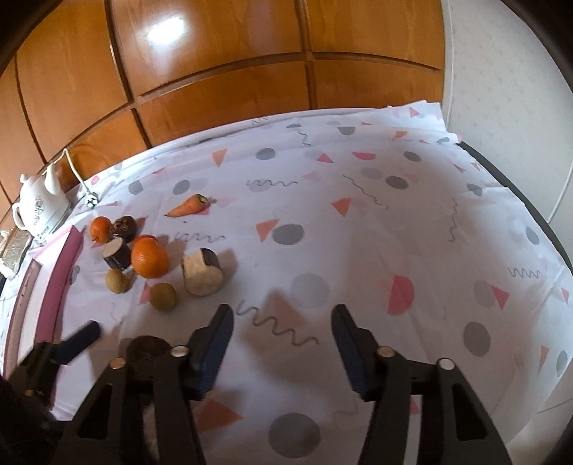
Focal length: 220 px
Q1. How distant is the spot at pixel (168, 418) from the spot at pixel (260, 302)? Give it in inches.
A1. Somewhere around 4.9 in.

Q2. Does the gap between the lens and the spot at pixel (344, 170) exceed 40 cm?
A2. no

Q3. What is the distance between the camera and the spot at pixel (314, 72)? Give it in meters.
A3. Maybe 0.343 m.

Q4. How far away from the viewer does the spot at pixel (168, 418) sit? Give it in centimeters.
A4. Close to 4.2 cm.

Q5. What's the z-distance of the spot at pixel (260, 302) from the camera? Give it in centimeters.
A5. Roughly 16.4 cm.

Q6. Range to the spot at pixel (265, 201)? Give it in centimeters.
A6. The spot at pixel (265, 201) sits about 25.0 cm away.

